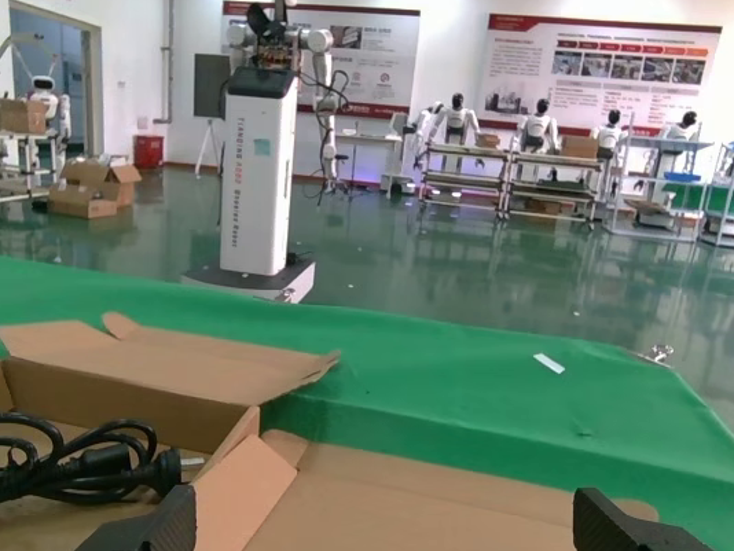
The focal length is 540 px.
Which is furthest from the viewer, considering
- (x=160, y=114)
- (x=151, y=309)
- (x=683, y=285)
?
(x=160, y=114)

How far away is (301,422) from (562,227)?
218.14 inches

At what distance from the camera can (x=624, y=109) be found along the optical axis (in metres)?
6.046

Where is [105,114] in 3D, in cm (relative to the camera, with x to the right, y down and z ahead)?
(-300.7, -184.7, 602.7)

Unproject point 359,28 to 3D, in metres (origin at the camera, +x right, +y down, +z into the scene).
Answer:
(-0.090, -2.840, 6.167)

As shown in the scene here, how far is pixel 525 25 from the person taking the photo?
236.38 inches

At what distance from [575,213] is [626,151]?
0.777 meters

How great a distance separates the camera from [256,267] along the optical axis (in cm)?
262.5

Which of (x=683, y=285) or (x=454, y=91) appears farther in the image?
(x=454, y=91)

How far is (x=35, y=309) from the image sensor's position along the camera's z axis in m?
0.704

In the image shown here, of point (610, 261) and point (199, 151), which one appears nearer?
point (610, 261)

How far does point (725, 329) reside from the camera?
3194 millimetres

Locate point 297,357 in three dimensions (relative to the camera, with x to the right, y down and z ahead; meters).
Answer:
(-0.081, 0.096, 0.627)

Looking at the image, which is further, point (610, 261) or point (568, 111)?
point (568, 111)

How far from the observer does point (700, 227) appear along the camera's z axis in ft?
18.113

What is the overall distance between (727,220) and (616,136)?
4.322 feet

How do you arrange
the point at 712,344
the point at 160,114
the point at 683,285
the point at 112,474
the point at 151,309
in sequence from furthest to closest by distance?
the point at 160,114, the point at 683,285, the point at 712,344, the point at 151,309, the point at 112,474

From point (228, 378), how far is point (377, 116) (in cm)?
618.9

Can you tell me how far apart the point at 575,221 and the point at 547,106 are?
1.387 metres

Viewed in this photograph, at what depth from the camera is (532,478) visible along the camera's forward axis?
1.514ft

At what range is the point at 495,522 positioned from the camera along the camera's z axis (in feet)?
1.296

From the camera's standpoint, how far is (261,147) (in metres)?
2.469

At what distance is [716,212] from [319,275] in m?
3.969
